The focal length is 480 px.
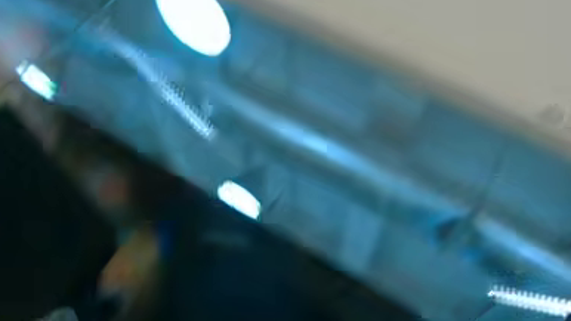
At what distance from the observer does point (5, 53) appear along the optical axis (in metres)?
1.050

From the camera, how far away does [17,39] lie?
0.962m

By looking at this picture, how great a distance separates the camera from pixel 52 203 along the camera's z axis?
1.136m

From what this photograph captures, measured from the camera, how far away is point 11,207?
3.679ft

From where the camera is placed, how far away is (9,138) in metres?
1.219
